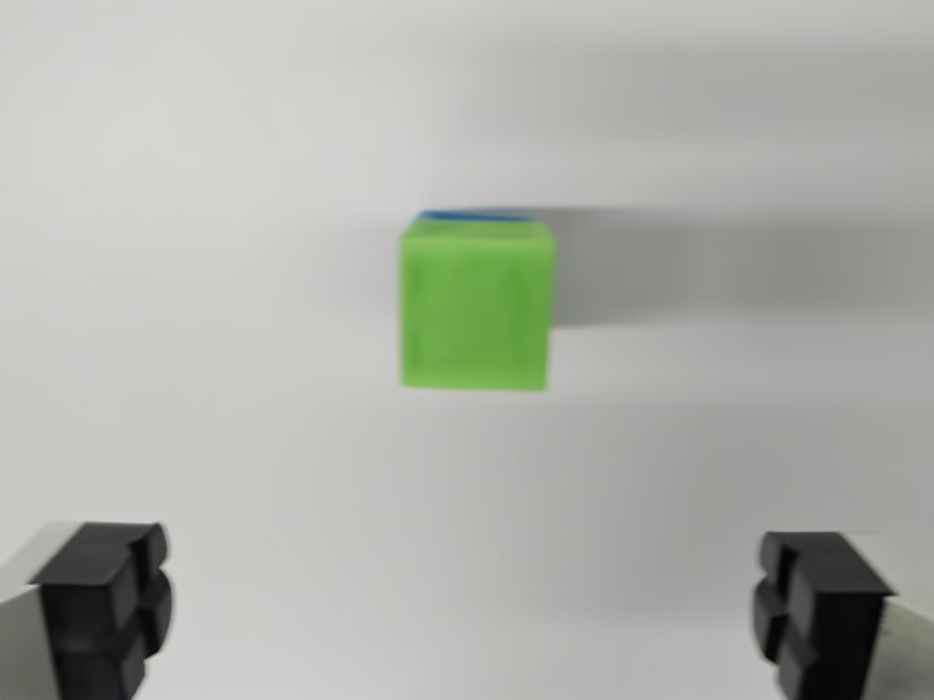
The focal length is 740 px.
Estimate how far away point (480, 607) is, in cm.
41.0
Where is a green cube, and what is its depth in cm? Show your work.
Position in the image: (477, 276)
Edge pixels: (401, 300), (550, 305)
Apparent size = sqrt((550 - 401)**2 + (305 - 300)**2) = 149 px
Actual size ~ 5.1 cm
Depth = focal length * actual size / apparent size = 740 * 5.1 / 149 = 25.3 cm
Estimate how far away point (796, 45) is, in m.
0.329
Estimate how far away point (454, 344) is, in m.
0.259
